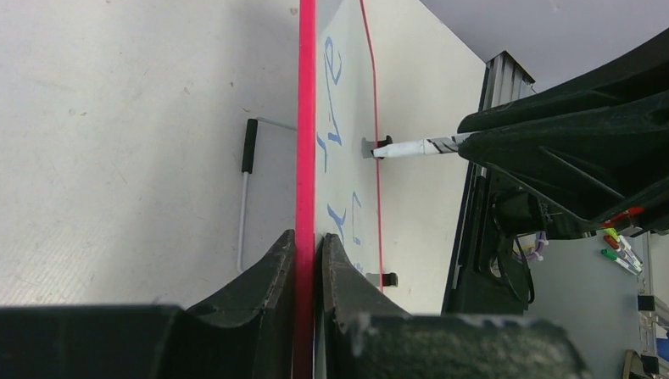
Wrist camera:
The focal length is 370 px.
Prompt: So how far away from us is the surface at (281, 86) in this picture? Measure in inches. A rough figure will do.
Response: 15 inches

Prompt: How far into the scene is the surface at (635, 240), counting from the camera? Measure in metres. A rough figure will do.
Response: 0.81 metres

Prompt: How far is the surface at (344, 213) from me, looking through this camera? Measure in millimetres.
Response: 192 millimetres

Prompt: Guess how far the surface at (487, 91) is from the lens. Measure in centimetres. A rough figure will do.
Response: 61 centimetres

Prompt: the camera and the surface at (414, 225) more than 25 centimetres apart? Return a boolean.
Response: true

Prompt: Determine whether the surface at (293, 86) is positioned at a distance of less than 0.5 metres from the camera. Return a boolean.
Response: true

